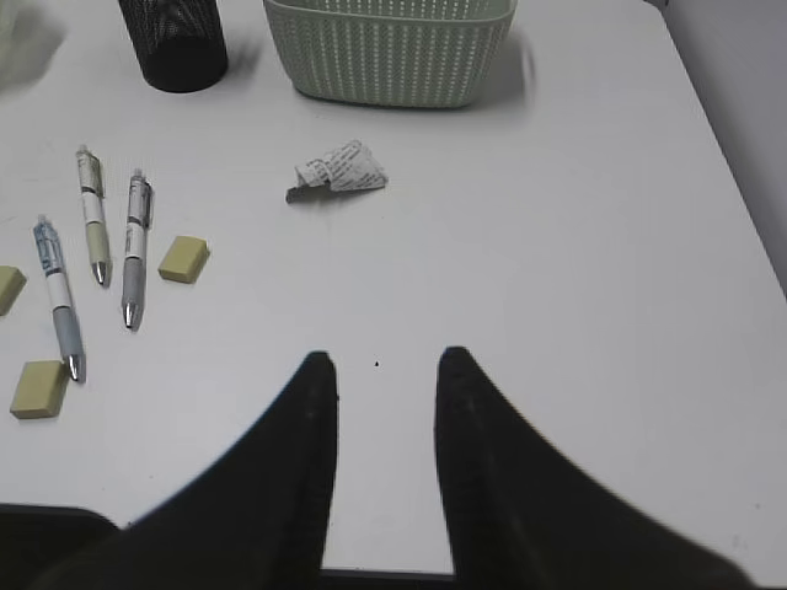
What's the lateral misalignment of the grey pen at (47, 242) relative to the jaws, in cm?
Roughly 22.5 centimeters left for the grey pen at (47, 242).

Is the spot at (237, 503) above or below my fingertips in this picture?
In the picture, the spot at (237, 503) is below the fingertips.

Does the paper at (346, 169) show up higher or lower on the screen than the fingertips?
The paper at (346, 169) is higher in the frame.

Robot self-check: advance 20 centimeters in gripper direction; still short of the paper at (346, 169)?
yes

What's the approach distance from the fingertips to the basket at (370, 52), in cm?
Approximately 38.9 centimeters.

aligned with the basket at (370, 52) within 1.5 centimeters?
no

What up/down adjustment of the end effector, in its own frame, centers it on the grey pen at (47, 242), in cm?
For the arm to point straight at the grey pen at (47, 242), its up/down shift in gripper coordinates is 7.7 centimeters down.

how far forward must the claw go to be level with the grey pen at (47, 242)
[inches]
11.3 inches from the fingertips.

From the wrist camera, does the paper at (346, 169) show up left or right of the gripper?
Confirmed: left.

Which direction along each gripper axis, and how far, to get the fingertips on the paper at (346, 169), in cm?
Measured from the fingertips in gripper coordinates, the paper at (346, 169) lies 2.6 centimeters left, 4.0 centimeters down and 33.2 centimeters forward.

